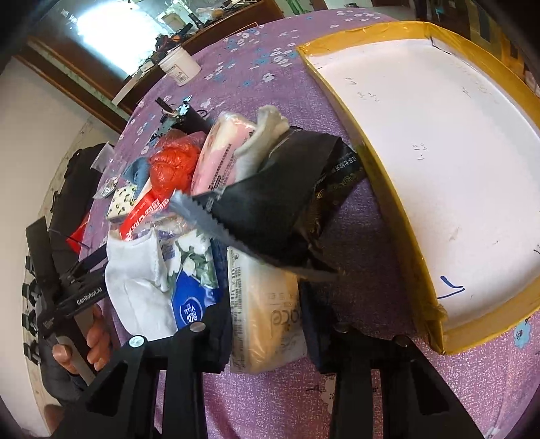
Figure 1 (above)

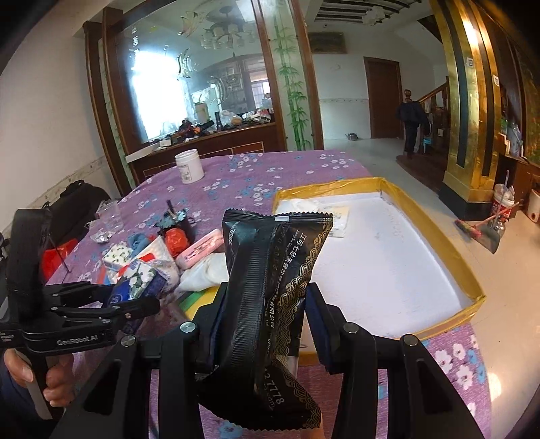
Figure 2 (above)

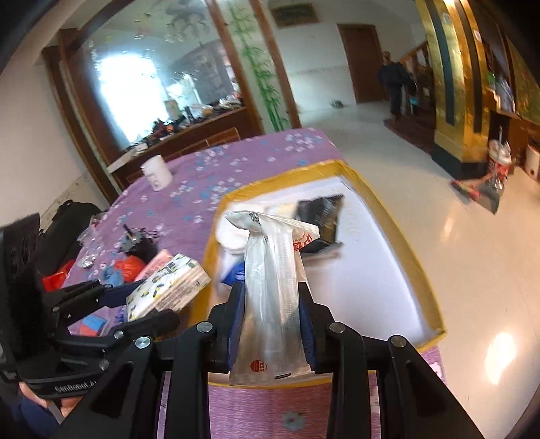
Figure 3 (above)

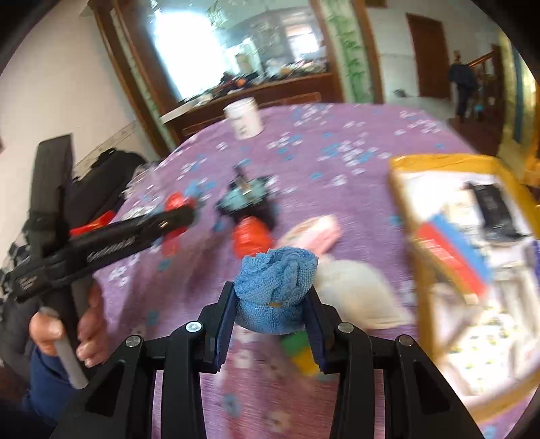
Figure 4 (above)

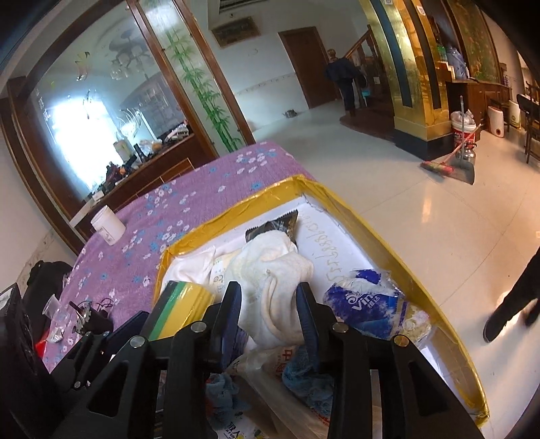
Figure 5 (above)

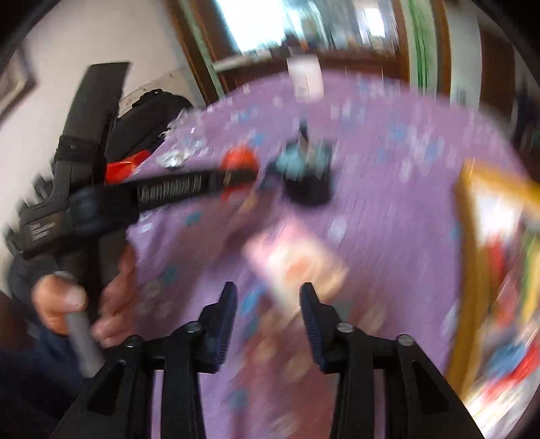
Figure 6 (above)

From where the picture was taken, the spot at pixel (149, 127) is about 109 centimetres away.
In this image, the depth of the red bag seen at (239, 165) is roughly 17 centimetres.
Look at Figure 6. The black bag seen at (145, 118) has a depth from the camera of 106 centimetres.
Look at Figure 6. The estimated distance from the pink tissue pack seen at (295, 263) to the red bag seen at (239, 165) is 10 centimetres.
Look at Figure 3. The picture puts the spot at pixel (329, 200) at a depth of 28 centimetres.
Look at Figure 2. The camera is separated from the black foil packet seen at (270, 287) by 9 centimetres.
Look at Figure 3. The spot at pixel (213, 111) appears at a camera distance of 118 centimetres.
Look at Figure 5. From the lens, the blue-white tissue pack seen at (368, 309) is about 12 centimetres away.
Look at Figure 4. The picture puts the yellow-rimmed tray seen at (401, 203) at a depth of 20 centimetres.
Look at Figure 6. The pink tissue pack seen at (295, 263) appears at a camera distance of 19 centimetres.
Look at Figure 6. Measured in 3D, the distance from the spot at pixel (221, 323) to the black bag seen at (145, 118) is 150 centimetres.
